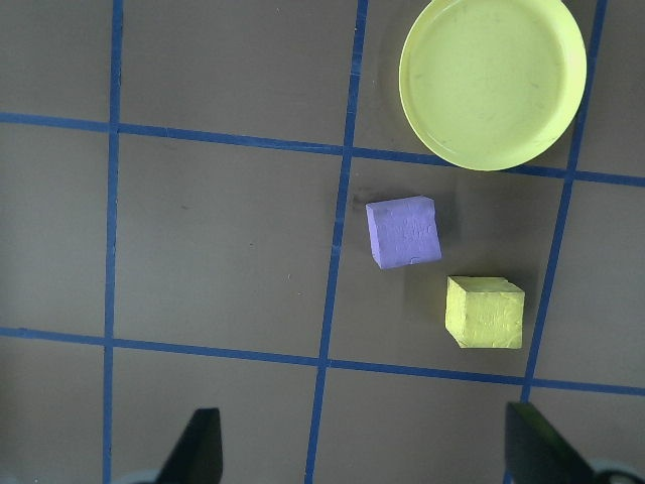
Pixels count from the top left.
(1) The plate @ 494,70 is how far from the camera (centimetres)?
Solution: That's 47.4 cm.
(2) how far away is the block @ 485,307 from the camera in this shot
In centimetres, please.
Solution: Close to 46.4 cm.
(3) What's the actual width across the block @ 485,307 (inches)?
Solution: roughly 3.0 in
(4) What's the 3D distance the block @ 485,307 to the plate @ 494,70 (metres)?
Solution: Around 0.240 m.
